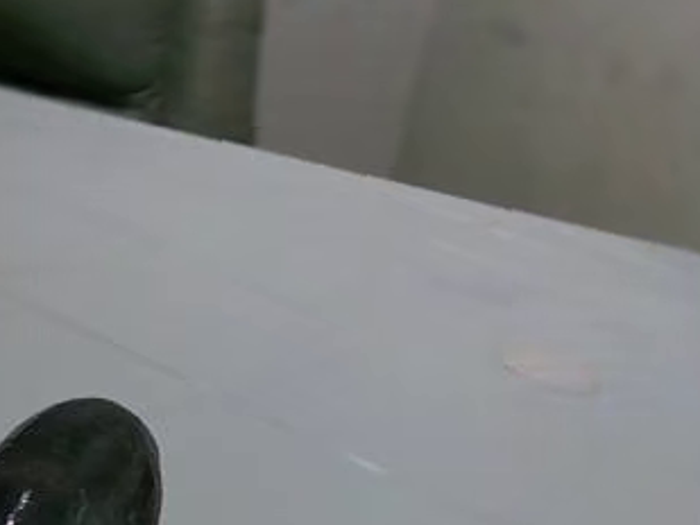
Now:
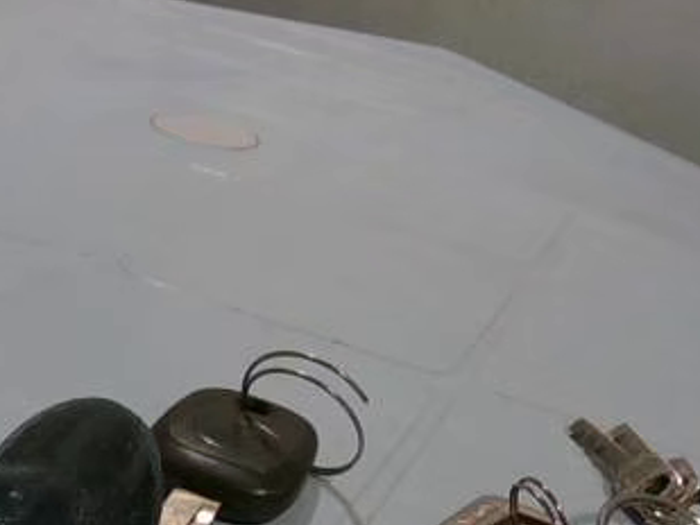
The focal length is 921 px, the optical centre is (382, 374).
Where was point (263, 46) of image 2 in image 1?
[548, 255]
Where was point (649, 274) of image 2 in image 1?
out of view
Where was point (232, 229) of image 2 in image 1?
[617, 501]
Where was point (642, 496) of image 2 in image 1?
out of view
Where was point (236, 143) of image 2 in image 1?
[579, 386]
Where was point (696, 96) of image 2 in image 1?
out of view
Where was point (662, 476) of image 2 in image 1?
out of view
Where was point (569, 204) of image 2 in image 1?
out of view
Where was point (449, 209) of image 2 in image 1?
out of view
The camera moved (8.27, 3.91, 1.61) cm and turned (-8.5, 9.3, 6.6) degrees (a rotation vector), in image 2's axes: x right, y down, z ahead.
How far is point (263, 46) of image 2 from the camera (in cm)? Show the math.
In image 1: (548, 255)
Lens distortion: small
Corrected for the turn = (548, 255) rotated by (8.5, -9.3, -6.6) degrees = (377, 105)
Parallax in x = 377 - 263 = 114 px
Pixels from centre = 377 - 382 = -5 px
Depth = (focal length · move right - pixels from centre · move ahead) / parallax = (921 · 8.27 - (-5) · 1.61) / 114 = (7616.67 - (-8.05)) / 114 = 7624.72 / 114 = 66.9 cm
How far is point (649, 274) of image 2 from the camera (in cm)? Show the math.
In image 1: out of view, so can't triangulate
Depth ≈ 39.4 cm
